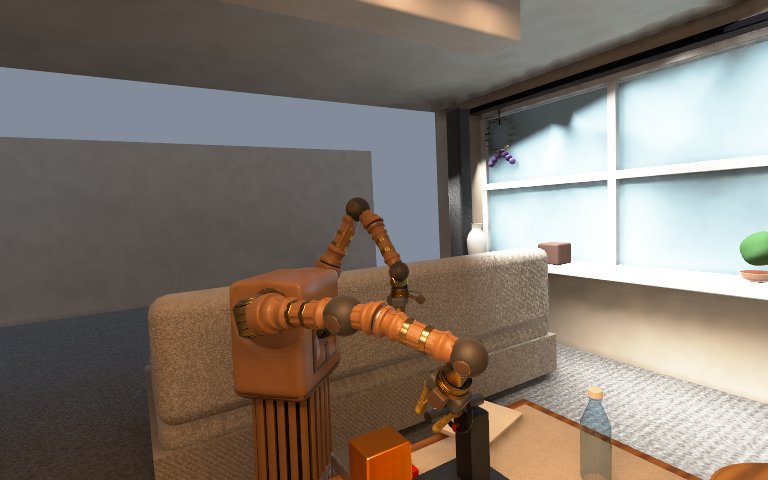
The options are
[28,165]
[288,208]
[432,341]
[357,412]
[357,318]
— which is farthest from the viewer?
[288,208]

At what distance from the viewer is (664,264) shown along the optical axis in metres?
3.220

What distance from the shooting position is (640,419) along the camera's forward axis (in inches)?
104.16

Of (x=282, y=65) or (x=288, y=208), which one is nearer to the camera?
(x=282, y=65)

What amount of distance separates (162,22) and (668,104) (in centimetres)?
362.1

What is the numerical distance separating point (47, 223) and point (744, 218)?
26.730 ft

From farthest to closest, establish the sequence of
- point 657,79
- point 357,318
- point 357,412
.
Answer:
1. point 657,79
2. point 357,412
3. point 357,318

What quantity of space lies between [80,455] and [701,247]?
14.486 feet

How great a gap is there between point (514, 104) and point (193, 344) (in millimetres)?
3774

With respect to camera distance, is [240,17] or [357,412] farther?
[240,17]

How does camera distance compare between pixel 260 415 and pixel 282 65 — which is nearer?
pixel 260 415

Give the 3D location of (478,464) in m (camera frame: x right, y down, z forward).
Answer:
(0.222, 0.527, 0.961)

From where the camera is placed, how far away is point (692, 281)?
275.1 cm

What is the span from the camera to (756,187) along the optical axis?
2711 mm

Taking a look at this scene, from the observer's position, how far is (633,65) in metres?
3.245

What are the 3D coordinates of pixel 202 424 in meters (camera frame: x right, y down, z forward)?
(-0.869, 0.883, 1.962)

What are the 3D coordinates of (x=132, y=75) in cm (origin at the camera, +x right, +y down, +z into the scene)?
(-217.1, -142.0, 353.8)

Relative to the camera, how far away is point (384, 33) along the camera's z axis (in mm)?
2321

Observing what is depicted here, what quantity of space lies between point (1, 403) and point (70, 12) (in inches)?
121.74

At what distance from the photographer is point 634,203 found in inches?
132.88

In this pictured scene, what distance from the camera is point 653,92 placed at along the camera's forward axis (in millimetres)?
3190

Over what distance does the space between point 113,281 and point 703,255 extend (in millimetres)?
7566

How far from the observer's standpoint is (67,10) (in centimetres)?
241.0
